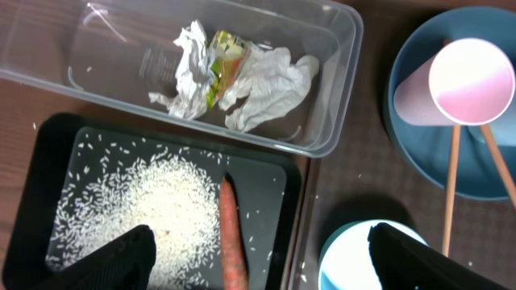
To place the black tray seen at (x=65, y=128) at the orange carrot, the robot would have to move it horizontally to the right in the image.
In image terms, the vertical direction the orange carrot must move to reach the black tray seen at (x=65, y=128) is up.
